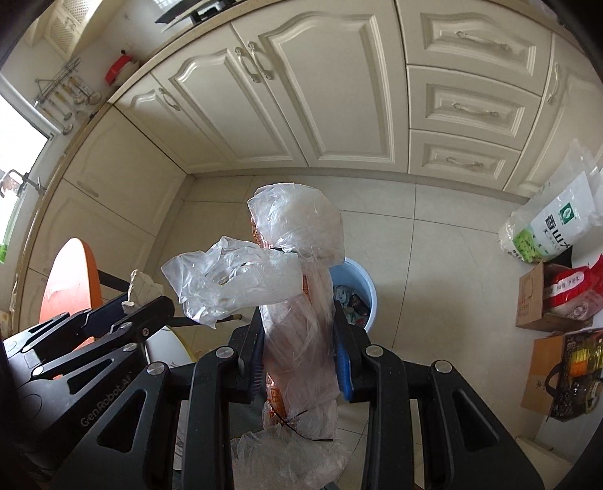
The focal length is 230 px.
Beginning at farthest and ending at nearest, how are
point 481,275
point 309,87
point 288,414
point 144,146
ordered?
point 144,146 > point 481,275 > point 309,87 > point 288,414

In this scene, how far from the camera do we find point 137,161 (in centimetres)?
90.5

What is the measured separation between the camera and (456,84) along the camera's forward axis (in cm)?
35.0

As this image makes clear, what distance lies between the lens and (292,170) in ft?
3.239

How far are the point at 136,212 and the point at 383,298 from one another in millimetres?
1177

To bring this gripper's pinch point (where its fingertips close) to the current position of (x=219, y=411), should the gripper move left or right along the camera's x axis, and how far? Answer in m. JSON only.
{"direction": "left", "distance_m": 0.022}

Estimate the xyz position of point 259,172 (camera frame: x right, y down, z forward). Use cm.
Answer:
(-17.5, -36.3, 106.9)

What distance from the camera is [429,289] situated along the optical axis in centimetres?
65.8

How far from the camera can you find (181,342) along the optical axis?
0.374 m

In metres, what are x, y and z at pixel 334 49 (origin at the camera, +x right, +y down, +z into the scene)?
(0.089, -0.470, 0.395)

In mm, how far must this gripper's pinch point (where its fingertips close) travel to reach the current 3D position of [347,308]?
606

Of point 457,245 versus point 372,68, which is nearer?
point 372,68

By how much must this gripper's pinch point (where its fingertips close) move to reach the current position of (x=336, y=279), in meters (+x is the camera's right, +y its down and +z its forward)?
(0.120, 0.059, 0.567)

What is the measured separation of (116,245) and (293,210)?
119.2 cm

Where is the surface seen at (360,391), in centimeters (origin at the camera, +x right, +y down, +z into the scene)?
(2.0, 4.5, 6.1)

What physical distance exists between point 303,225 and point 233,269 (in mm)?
33

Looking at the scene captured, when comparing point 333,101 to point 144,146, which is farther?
point 144,146

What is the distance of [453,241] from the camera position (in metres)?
0.676

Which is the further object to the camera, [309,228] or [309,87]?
[309,87]

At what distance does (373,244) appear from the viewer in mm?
783

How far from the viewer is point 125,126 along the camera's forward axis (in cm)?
78.2

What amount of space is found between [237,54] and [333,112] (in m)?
0.328

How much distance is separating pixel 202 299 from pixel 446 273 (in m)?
0.786

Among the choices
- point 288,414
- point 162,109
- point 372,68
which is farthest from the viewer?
point 162,109

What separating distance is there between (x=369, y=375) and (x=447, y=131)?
0.702m

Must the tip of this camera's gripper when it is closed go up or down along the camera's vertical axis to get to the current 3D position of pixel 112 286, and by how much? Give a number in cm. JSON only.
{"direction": "down", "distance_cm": 4.7}

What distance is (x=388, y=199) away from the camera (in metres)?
0.821
